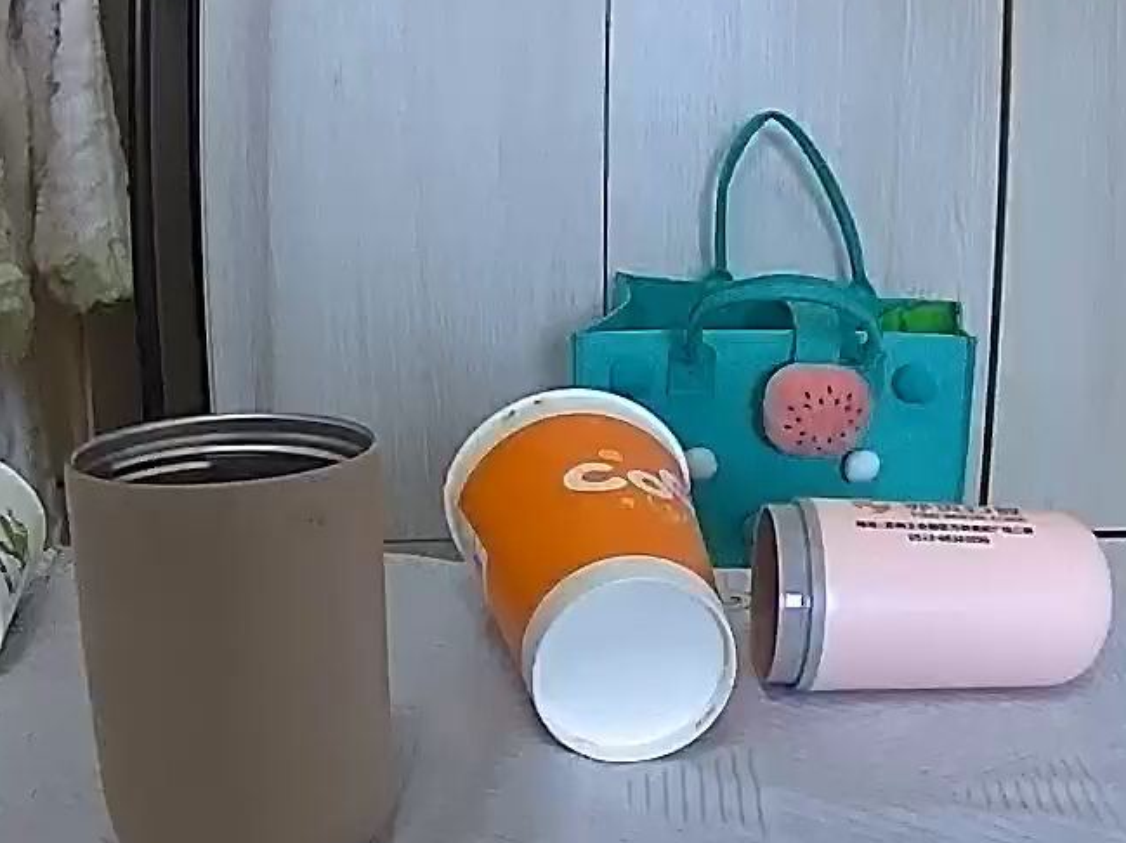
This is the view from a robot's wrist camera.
Is the orange paper cup on the right-hand or left-hand side of the teal handbag in this picture?
A) right
B) left

B)

Is the teal handbag down or up from the pink tumbler as it appears in the image?
A) up
B) down

A)

Camera stays still; the pink tumbler moves. Right or left to be horizontally centred?
A) left
B) right

A)

Is the teal handbag a place that the orange paper cup reaches by moving closer to the camera or farther from the camera?
A) closer
B) farther

B)

Can you confirm whether the orange paper cup is wider than 140 millimeters?
A) No
B) Yes

A)

Is the teal handbag farther from the camera than the pink tumbler? Choose farther if so, closer if not.
A) farther
B) closer

A)

